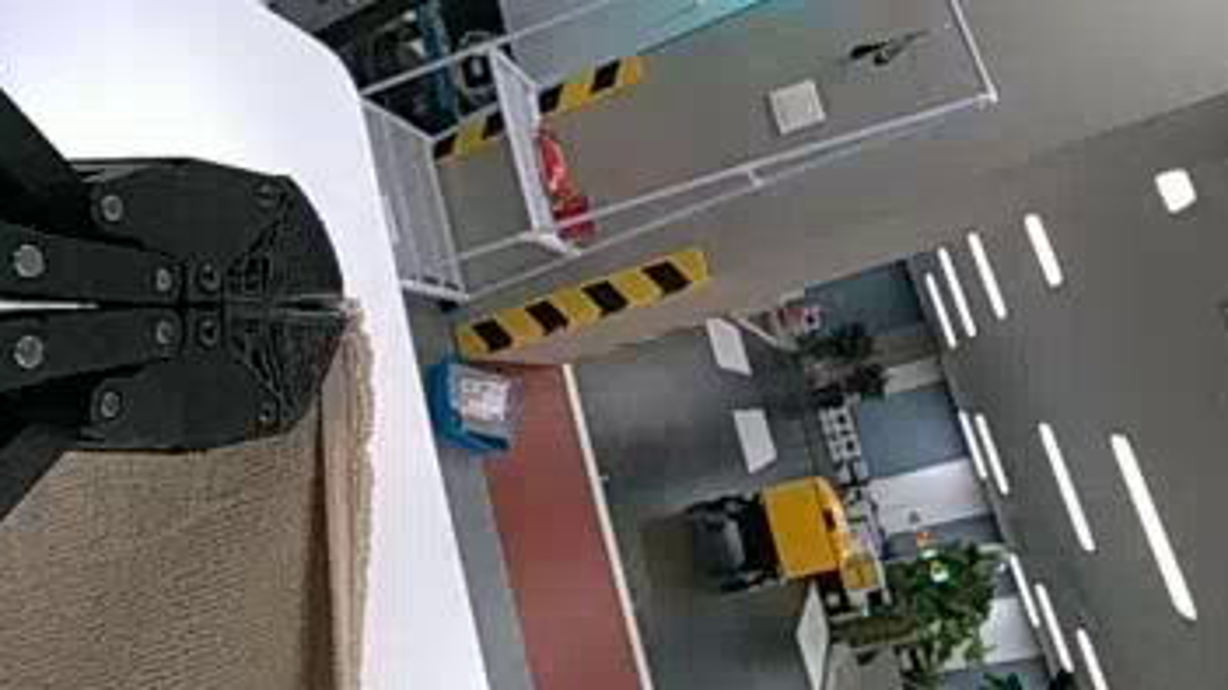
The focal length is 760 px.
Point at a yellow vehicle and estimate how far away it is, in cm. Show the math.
Location: (771, 537)
Endpoints: (781, 485), (781, 579)
Apparent size = 579 - 485 = 94 px
Actual size: about 56.3 cm
Distance = focal length * actual size / apparent size = 760 * 56.3 / 94 = 455.2 cm
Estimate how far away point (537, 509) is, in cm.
254.7
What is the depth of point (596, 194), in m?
2.23
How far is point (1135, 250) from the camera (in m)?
4.18
